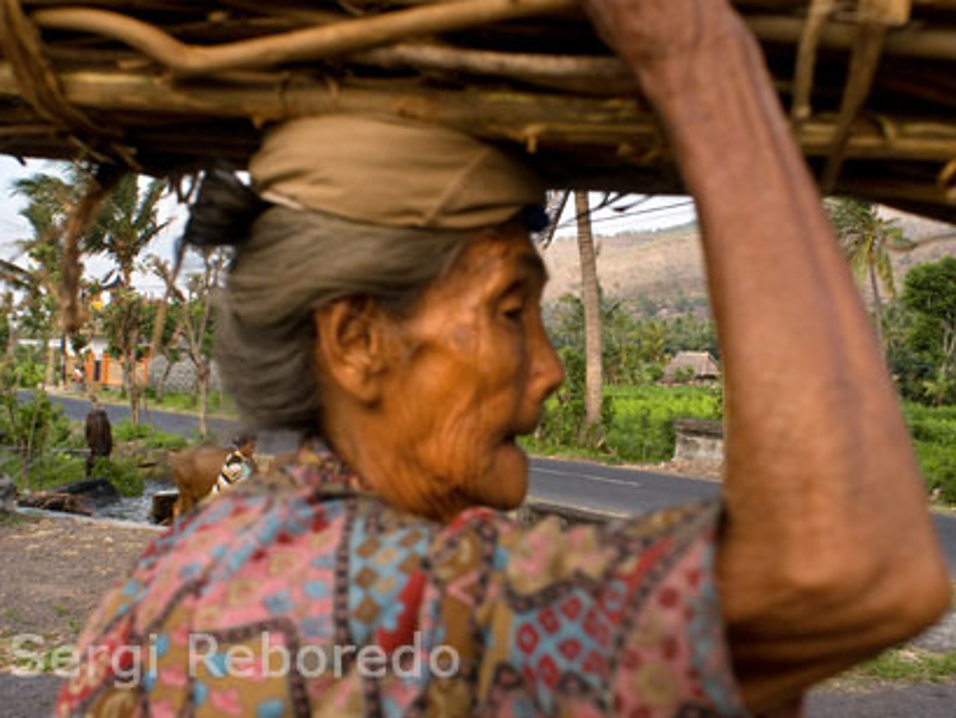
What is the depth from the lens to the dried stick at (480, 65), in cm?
107.7
